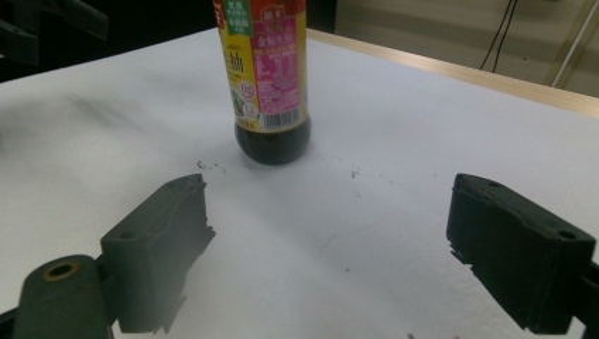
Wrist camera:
the point at (322, 293) distance from viewpoint (centimetres): 17.7
depth at the bottle (centimetres): 21.0
